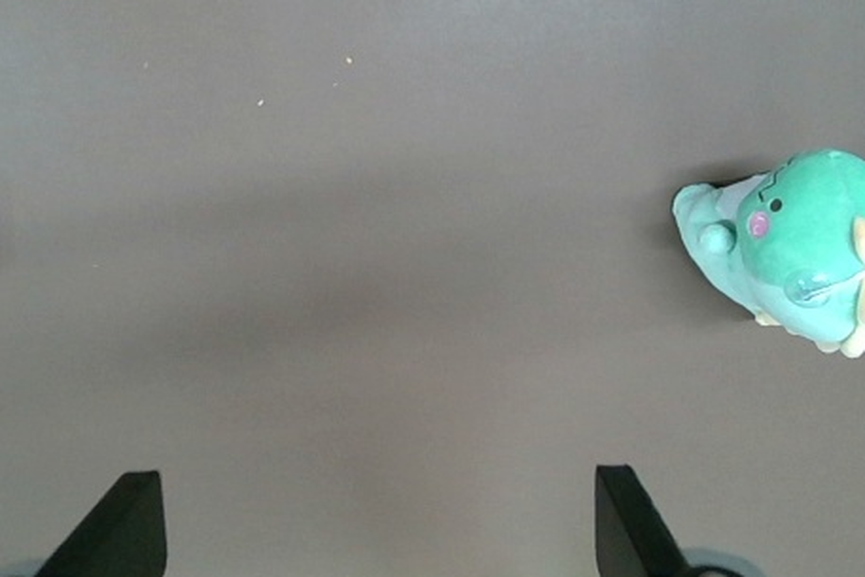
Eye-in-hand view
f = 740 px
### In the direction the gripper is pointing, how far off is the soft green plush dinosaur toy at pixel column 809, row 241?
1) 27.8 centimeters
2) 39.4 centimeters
1

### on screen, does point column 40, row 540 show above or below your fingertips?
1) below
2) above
1

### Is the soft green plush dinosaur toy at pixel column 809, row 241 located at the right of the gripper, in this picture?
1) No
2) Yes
2

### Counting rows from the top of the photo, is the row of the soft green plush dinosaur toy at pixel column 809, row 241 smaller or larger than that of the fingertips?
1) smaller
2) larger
1

